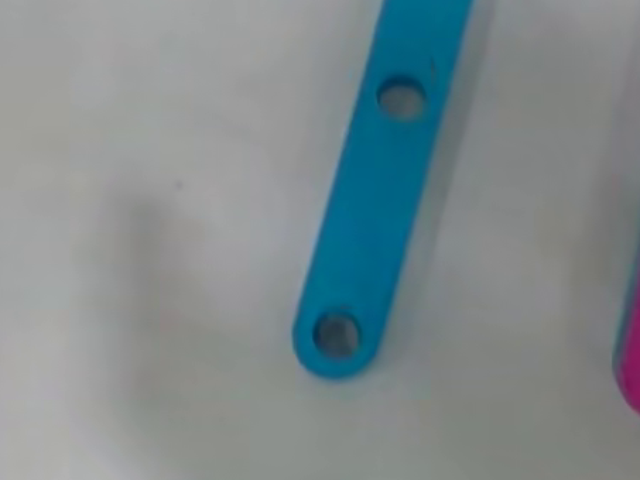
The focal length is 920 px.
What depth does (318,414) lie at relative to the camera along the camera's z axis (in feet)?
0.607

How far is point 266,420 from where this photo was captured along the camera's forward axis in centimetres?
18.5

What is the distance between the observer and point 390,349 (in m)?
0.187

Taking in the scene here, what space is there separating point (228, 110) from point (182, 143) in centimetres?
1.2

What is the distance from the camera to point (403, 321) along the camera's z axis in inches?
7.42

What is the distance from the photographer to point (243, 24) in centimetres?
20.2

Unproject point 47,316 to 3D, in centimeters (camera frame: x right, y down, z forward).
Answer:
(-5.8, 1.6, 19.0)

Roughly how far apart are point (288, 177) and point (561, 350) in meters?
0.066

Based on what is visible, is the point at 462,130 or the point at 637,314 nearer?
the point at 637,314

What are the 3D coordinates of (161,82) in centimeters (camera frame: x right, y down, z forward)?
(-3.5, -3.4, 20.0)

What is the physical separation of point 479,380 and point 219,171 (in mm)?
69

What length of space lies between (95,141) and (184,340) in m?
0.048

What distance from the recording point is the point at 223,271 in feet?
0.628

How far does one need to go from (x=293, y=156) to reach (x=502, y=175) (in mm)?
44

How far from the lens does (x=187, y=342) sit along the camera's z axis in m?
0.189

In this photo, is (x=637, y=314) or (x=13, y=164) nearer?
(x=637, y=314)

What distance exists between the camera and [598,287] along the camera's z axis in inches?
7.44

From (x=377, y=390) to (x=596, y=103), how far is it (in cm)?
7.5

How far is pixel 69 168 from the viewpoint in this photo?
19.7 cm

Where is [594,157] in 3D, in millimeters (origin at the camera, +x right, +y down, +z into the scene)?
(56, -17, 194)
